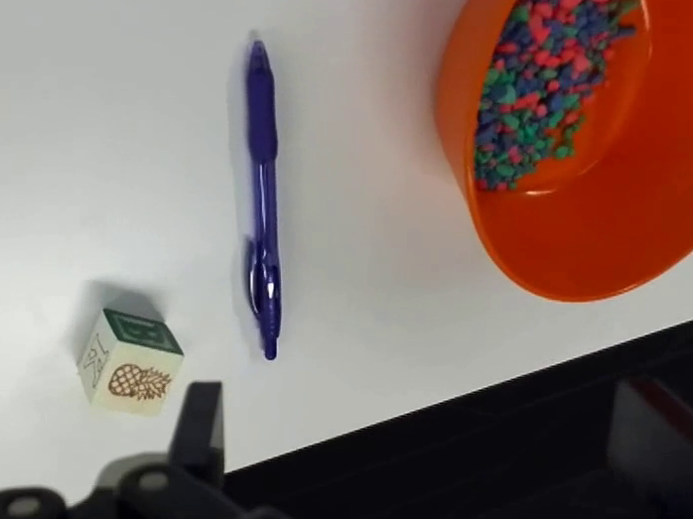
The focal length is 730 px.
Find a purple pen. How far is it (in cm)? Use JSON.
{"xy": [263, 184], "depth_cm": 30.2}
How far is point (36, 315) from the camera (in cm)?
29.5
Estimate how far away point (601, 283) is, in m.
0.330
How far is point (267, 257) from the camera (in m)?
0.317
